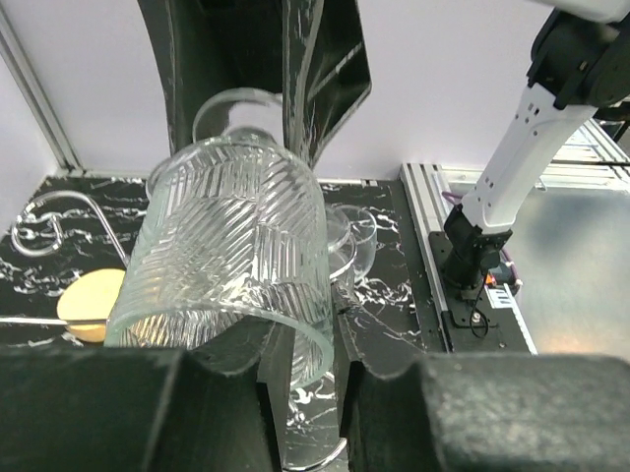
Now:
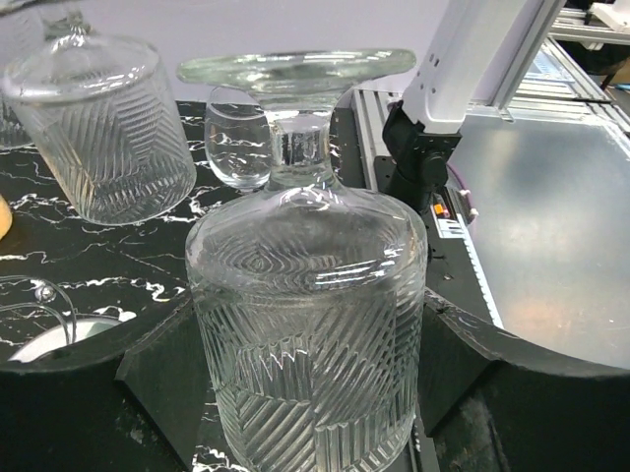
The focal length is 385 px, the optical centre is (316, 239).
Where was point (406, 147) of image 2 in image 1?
[466, 243]
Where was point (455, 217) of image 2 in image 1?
[502, 287]
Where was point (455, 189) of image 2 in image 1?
[500, 259]
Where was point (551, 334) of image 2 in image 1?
hidden
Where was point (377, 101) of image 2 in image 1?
[424, 174]
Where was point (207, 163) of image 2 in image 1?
hidden
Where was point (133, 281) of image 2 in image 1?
hidden
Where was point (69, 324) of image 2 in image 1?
hidden
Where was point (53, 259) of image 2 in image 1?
hidden
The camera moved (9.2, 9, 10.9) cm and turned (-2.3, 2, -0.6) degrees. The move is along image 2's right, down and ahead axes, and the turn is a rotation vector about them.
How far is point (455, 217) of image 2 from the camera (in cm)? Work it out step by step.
Same point in image 1: (502, 287)
Lens distortion: small
With the camera's turn undone = (502, 287) rotated by (2.3, -2, 0.6) degrees = (485, 273)
Parallax in y = 273 - 217 = 56 px
Pixels from centre = 273 - 239 = 34 px
Depth = (focal length * move down - pixels from centre * move ahead) / parallax = (385 * 9 - 34 * 10.9) / 56 = (3465 - 370.6) / 56 = 3094.4 / 56 = 55.3 cm
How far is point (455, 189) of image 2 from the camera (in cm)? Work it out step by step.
Same point in image 1: (500, 259)
Lens distortion: small
With the camera's turn undone = (500, 259) rotated by (2.3, -2, 0.6) degrees = (483, 245)
Parallax in y = 245 - 189 = 56 px
Pixels from centre = 245 - 239 = 6 px
Depth = (focal length * move down - pixels from centre * move ahead) / parallax = (385 * 9 - 6 * 10.9) / 56 = (3465 - 65.4) / 56 = 3399.6 / 56 = 60.7 cm
